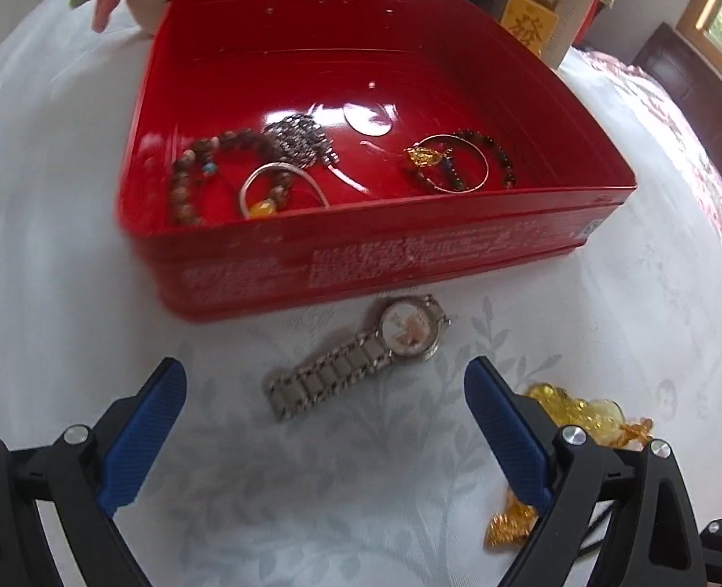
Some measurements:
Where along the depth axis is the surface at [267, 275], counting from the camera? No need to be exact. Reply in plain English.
Close to 12 cm.

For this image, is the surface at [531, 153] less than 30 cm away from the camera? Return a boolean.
true

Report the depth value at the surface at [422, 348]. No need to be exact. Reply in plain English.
The depth is 15 cm.

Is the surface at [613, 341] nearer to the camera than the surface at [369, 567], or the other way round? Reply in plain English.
The surface at [369, 567] is closer to the camera.

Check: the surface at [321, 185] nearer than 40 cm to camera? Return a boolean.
true

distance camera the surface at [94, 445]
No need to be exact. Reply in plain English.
6 cm from the camera.

